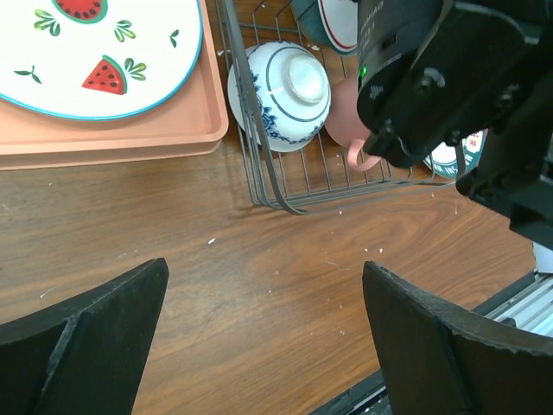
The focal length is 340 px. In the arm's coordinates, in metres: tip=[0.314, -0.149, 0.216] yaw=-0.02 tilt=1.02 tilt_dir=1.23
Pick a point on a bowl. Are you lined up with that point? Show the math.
Bowl: pixel (290, 81)
Where the gripper would land if it went straight down: (172, 252)
Offset right in the picture ~ 0.086 m
Offset up in the picture ~ 0.162 m
Picture right, in the arm's axes = (cos(yaw), sin(yaw)) = (cos(-0.02), sin(-0.02)) = (1.000, -0.020)
Picture up, in the arm's axes = (-sin(yaw), cos(yaw)) = (0.020, 1.000)
Move = offset right * picture right + offset up * picture up = 0.086 * (1.000, -0.020) + 0.162 * (0.020, 1.000) = (0.089, 0.160) m
Goal = tip + move = (0.314, -0.149) + (0.089, 0.160) = (0.403, 0.011) m
Length of the move = sqrt(0.089**2 + 0.160**2) = 0.183 m
Lined up (within 0.02 m)? 0.183 >= 0.02, so no
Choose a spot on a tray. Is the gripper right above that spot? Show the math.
Tray: pixel (188, 124)
Where the gripper would land if it went straight down: (172, 252)
Offset right in the picture ~ 0.007 m
Offset up in the picture ~ 0.124 m
Picture right, in the arm's axes = (cos(yaw), sin(yaw)) = (cos(-0.02), sin(-0.02)) = (1.000, -0.020)
Picture up, in the arm's axes = (-sin(yaw), cos(yaw)) = (0.020, 1.000)
Move = offset right * picture right + offset up * picture up = 0.007 * (1.000, -0.020) + 0.124 * (0.020, 1.000) = (0.009, 0.124) m
Goal = tip + move = (0.314, -0.149) + (0.009, 0.124) = (0.323, -0.025) m
Length of the move = sqrt(0.009**2 + 0.124**2) = 0.124 m
Lined up (within 0.02 m)? 0.124 >= 0.02, so no
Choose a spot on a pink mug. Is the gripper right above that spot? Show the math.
Pink mug: pixel (344, 125)
Where the gripper would land if it went straight down: (172, 252)
Offset right in the picture ~ 0.172 m
Offset up in the picture ~ 0.142 m
Picture right, in the arm's axes = (cos(yaw), sin(yaw)) = (cos(-0.02), sin(-0.02)) = (1.000, -0.020)
Picture up, in the arm's axes = (-sin(yaw), cos(yaw)) = (0.020, 1.000)
Move = offset right * picture right + offset up * picture up = 0.172 * (1.000, -0.020) + 0.142 * (0.020, 1.000) = (0.175, 0.139) m
Goal = tip + move = (0.314, -0.149) + (0.175, 0.139) = (0.489, -0.010) m
Length of the move = sqrt(0.175**2 + 0.139**2) = 0.223 m
Lined up (within 0.02 m)? 0.223 >= 0.02, so no
